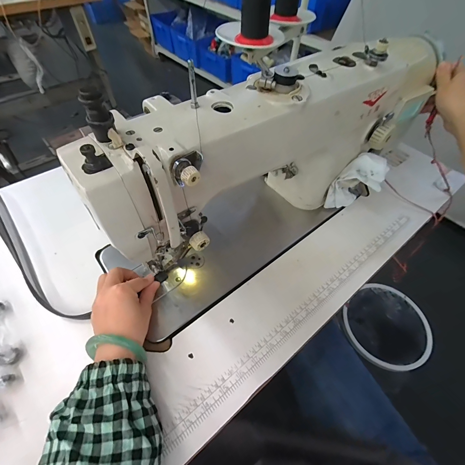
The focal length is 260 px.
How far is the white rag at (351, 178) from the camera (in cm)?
44.5
